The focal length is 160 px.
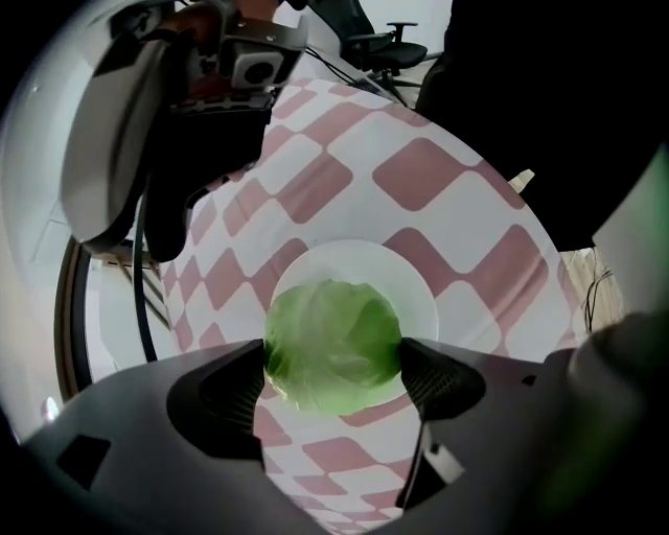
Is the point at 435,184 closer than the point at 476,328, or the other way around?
the point at 476,328

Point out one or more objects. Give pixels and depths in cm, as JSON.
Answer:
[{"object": "vegetable", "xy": [332, 345], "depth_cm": 7.5}, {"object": "dish", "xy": [419, 287], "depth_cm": 12.4}]

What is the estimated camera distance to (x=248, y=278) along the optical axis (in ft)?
0.595

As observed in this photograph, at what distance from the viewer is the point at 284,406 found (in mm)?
144

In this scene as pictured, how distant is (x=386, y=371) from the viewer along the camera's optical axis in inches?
3.21

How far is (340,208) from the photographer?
0.512ft

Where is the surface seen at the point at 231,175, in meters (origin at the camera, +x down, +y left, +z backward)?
(-0.065, 0.074, -0.093)

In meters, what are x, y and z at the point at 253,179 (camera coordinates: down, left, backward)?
(-0.129, 0.121, -0.205)

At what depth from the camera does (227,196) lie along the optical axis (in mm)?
222

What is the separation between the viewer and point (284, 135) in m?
0.200

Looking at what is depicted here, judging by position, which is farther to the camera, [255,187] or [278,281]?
[255,187]

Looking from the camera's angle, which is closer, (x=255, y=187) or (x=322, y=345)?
(x=322, y=345)

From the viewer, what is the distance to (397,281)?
130 mm

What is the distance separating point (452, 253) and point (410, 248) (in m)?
0.038

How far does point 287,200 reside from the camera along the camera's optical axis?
179 mm

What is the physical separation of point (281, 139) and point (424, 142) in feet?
0.662

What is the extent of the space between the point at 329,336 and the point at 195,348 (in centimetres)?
30.0

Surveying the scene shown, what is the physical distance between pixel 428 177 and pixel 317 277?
14.9 centimetres
